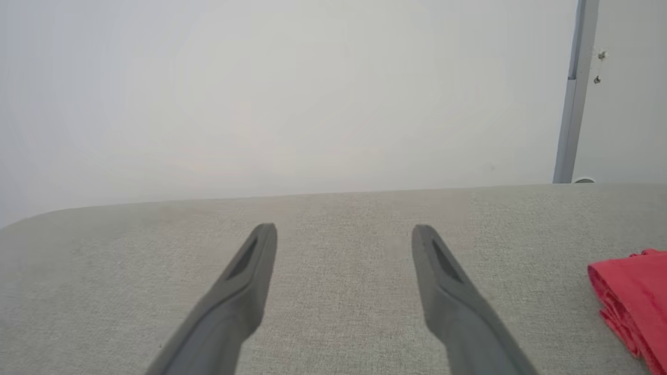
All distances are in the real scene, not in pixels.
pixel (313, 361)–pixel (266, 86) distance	17.0 in
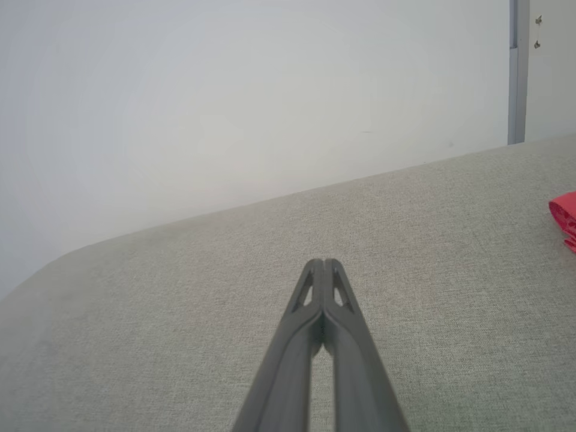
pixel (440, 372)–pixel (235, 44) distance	20.5 in
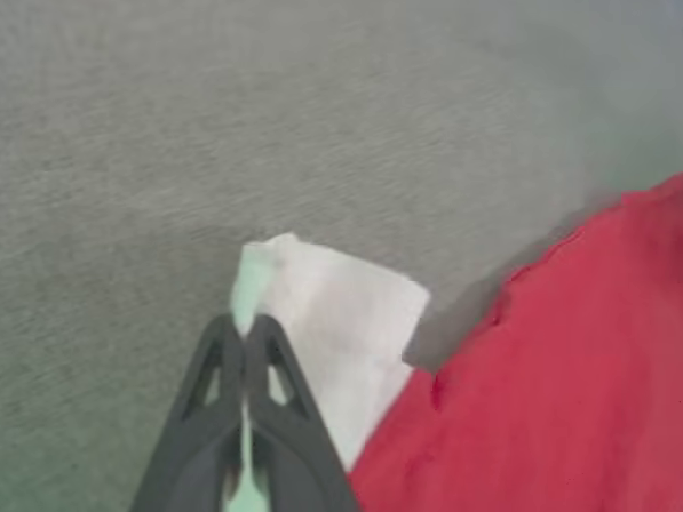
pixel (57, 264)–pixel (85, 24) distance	3.7 in
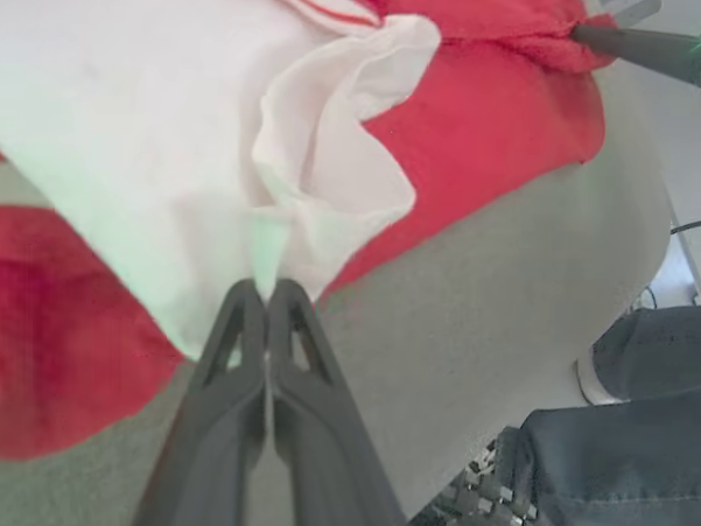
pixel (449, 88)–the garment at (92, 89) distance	7.7 in
